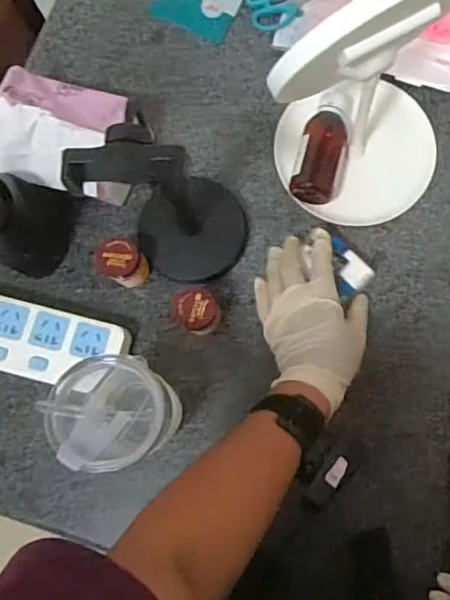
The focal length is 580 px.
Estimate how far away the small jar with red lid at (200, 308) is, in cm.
55.9
